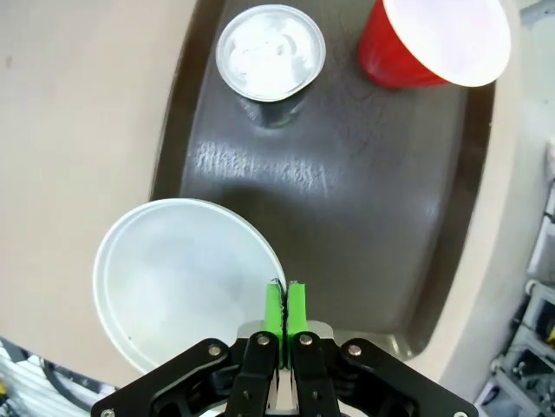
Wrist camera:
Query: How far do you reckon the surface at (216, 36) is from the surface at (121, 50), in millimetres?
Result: 91 millimetres.
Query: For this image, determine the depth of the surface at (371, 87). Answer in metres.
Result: 0.256 metres.
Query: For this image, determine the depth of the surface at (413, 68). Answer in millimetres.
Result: 166 millimetres.
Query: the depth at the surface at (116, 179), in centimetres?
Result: 26.0 centimetres.
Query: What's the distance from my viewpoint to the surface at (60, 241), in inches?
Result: 10.5 inches.
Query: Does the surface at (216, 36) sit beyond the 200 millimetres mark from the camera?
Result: Yep.
